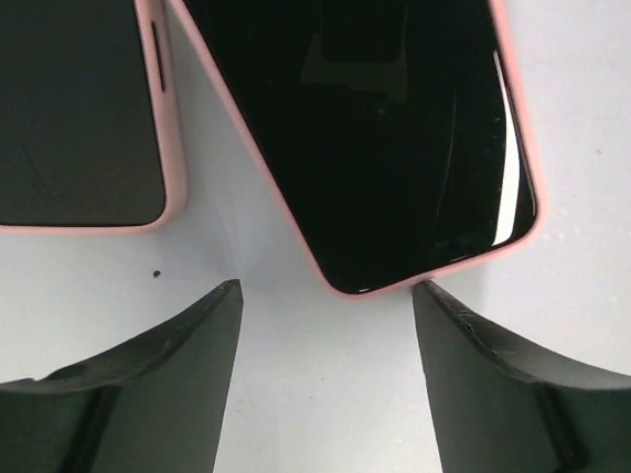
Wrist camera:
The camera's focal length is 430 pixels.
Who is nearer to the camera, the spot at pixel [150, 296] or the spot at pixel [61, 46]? The closer one is the spot at pixel [61, 46].
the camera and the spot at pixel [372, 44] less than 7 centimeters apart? No
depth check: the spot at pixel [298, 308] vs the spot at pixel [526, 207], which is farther It would be the spot at pixel [298, 308].
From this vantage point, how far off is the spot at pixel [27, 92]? Maybe 12.8 centimeters.
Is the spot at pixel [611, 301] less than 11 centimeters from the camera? No
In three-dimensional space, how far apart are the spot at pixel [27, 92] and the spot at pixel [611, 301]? ~19.7 centimeters
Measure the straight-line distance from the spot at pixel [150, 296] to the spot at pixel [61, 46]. They're about 8.4 centimeters apart.
